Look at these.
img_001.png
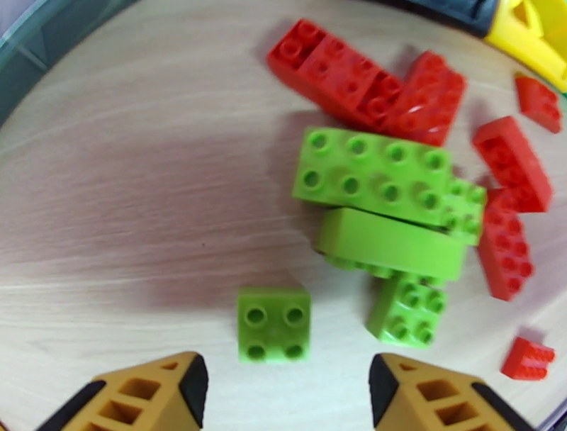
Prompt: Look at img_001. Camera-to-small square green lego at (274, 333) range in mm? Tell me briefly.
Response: Close to 120 millimetres.

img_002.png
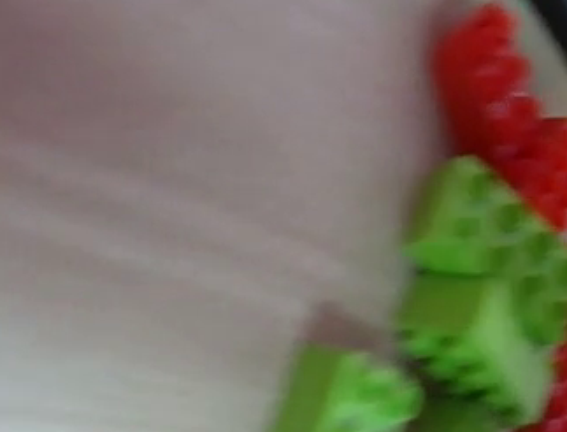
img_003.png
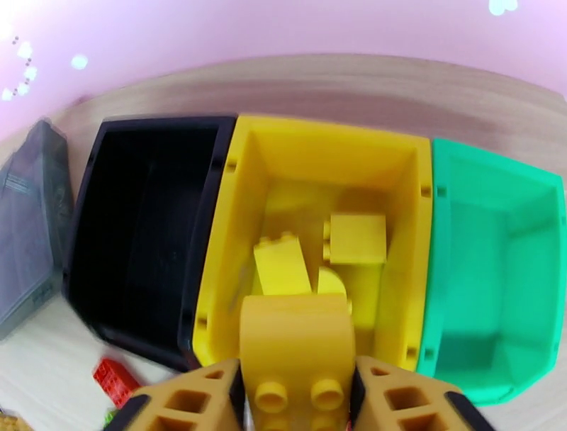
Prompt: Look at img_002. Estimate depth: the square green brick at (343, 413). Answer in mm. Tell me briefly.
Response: The square green brick at (343, 413) sits about 186 millimetres away.

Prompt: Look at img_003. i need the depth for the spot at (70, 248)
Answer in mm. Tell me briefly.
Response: 170 millimetres or so.

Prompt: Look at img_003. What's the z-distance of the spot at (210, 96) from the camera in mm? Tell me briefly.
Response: About 272 millimetres from the camera.

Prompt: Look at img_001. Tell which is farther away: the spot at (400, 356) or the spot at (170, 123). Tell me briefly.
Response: Farther: the spot at (170, 123)

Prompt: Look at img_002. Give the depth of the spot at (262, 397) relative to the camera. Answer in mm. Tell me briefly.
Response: I'd say 191 millimetres.

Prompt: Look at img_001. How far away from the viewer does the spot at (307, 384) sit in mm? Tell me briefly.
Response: 142 millimetres or so.

